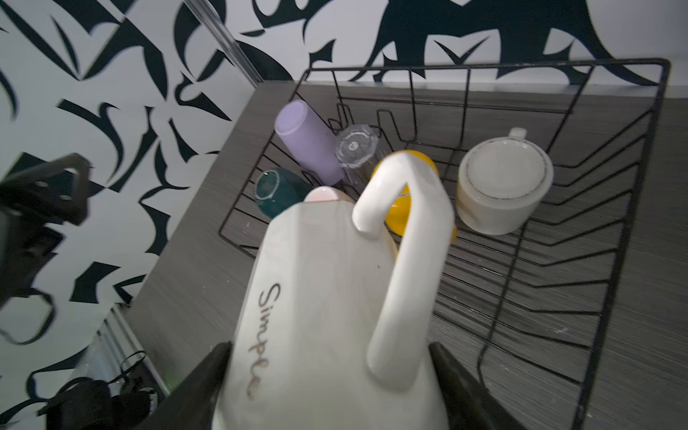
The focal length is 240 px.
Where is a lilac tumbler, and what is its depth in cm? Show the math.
Location: (306, 136)
Opposite edges: (294, 157), (330, 129)
Size in the image = √((330 - 294)² + (157 - 129)²) = 46 px
Physical size ≈ 7.0 cm
Depth = focal length · physical size / size in the image = 240 · 7.0 / 46 = 36.5 cm
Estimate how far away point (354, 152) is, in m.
0.338
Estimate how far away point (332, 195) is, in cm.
30.4
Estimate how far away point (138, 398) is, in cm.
44.0
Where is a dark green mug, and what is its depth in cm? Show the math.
Location: (280, 190)
Opposite edges: (262, 212), (293, 173)
Size in the image = √((293 - 262)² + (212 - 173)²) = 50 px
Physical size ≈ 7.0 cm
Depth = focal length · physical size / size in the image = 240 · 7.0 / 50 = 33.6 cm
